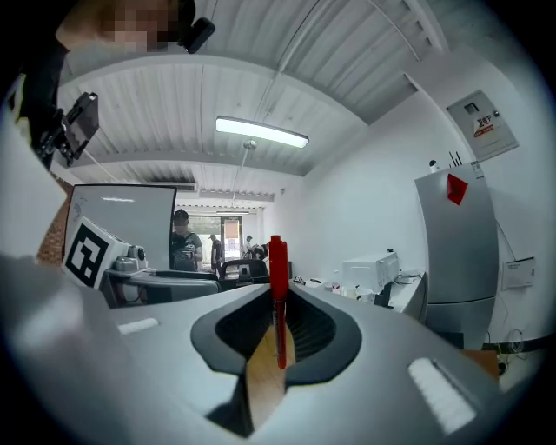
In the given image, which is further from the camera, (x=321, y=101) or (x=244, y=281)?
(x=321, y=101)

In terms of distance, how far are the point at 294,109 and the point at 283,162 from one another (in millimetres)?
1212

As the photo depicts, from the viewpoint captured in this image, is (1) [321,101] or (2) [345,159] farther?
(2) [345,159]

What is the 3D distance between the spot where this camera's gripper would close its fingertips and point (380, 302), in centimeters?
80.6

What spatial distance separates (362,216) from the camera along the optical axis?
157.4cm

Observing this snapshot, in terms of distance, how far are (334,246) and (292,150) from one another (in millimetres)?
1847

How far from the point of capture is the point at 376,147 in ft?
4.340

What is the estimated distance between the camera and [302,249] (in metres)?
2.848

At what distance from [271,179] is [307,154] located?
47.47 inches

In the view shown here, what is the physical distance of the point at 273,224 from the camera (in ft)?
14.391

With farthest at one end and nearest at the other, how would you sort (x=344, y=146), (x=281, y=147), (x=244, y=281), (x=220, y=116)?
1. (x=281, y=147)
2. (x=344, y=146)
3. (x=220, y=116)
4. (x=244, y=281)

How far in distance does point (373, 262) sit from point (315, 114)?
6.206 feet

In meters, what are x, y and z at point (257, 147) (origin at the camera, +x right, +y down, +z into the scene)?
(-0.385, -1.295, 2.116)

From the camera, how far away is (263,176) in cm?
313.8

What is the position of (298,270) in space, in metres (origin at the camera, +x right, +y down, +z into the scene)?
(0.445, 1.175, 2.976)

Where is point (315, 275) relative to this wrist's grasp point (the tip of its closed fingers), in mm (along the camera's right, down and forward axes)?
(719, 1028, 2318)

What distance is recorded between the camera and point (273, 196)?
172.71 inches

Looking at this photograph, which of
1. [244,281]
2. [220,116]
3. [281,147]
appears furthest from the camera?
[281,147]

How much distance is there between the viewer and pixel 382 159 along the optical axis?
1272 millimetres

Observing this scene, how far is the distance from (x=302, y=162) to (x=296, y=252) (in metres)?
2.048

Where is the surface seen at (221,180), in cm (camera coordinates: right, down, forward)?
(-149.3, -104.0, 311.9)

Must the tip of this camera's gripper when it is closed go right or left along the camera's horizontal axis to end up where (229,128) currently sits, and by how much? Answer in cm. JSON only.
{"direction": "left", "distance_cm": 54.2}

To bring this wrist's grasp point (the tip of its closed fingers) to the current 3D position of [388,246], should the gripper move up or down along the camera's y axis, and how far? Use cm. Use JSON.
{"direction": "down", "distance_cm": 23.8}

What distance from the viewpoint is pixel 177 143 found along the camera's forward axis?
5.539 feet

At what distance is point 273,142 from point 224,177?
1620mm

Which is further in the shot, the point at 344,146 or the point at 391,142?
the point at 344,146

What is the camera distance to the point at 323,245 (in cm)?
226.4
